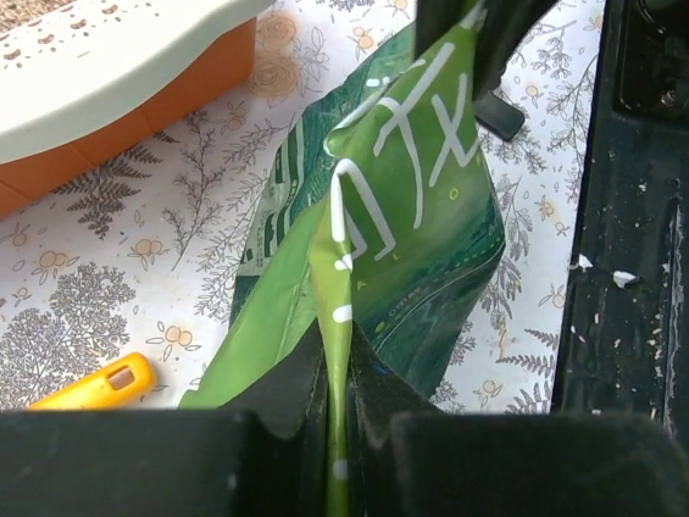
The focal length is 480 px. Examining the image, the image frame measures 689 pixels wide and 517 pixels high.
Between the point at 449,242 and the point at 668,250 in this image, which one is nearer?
the point at 449,242

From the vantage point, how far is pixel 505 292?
30.6 cm

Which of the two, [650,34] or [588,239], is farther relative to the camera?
[650,34]

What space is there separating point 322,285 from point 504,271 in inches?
9.15

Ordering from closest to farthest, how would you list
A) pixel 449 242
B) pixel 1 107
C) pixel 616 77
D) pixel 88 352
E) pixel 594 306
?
pixel 449 242, pixel 1 107, pixel 88 352, pixel 594 306, pixel 616 77

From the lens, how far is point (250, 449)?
0.034 metres

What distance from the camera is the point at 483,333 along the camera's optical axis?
0.297 m

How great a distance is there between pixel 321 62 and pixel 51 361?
0.887 ft

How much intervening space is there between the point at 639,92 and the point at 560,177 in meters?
0.098

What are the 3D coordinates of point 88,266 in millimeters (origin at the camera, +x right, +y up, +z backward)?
(-162, -5, -299)

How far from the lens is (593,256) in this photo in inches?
12.60

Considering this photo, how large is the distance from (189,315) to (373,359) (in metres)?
0.213

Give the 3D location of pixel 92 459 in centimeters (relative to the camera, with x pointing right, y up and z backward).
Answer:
(-1.7, -1.4, -3.2)

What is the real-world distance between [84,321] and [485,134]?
0.294 m

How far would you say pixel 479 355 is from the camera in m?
0.292

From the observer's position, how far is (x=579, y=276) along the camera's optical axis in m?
0.314

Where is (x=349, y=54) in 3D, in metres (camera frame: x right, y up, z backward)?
(0.004, 0.153, -0.360)

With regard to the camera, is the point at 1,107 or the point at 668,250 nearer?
the point at 1,107

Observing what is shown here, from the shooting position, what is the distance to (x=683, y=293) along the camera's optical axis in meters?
0.310

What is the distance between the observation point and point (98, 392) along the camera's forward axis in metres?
0.250

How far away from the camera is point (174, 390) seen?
0.911ft

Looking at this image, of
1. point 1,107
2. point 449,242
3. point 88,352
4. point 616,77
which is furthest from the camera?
point 616,77

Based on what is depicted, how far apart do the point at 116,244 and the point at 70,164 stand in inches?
2.16
